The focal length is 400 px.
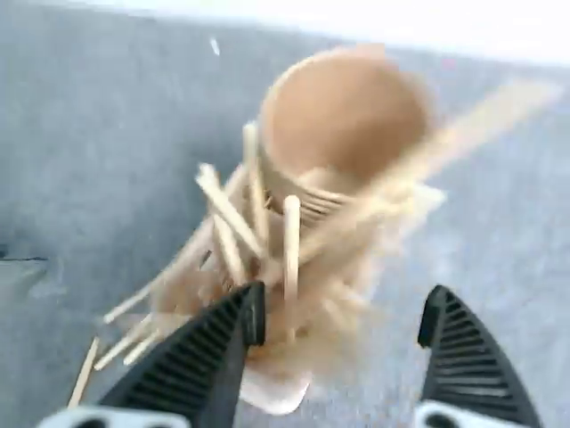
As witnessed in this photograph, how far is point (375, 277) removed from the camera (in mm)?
325

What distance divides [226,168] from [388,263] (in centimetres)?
16.8

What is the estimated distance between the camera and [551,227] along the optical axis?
0.353 meters

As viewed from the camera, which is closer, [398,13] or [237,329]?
[237,329]

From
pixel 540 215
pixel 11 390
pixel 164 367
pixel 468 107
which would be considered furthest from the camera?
pixel 468 107

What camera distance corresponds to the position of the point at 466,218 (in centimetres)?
35.5

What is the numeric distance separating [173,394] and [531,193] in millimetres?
381

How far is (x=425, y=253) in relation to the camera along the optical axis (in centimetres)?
33.6

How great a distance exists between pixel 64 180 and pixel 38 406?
0.611 feet

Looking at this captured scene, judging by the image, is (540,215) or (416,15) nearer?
(540,215)

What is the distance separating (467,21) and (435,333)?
1.381 ft

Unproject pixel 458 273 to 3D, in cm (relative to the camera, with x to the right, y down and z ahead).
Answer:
(13.4, 4.7, 32.9)

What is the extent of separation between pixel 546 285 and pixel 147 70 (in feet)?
1.412

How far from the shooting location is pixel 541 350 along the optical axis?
0.301 metres

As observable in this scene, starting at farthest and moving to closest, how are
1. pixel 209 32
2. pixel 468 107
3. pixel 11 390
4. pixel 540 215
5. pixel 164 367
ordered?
pixel 209 32
pixel 468 107
pixel 540 215
pixel 11 390
pixel 164 367

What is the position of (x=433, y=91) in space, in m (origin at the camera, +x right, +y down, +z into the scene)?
(0.147, -0.131, 0.428)

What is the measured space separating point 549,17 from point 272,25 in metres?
0.287

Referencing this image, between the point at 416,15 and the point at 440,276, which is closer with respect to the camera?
the point at 440,276

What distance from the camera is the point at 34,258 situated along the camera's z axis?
0.325 metres

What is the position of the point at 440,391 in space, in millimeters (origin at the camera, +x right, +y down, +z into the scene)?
(30, 36, 82)

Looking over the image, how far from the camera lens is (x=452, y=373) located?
0.283 feet

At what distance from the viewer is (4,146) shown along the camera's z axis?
0.378 metres

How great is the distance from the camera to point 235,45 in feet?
1.486
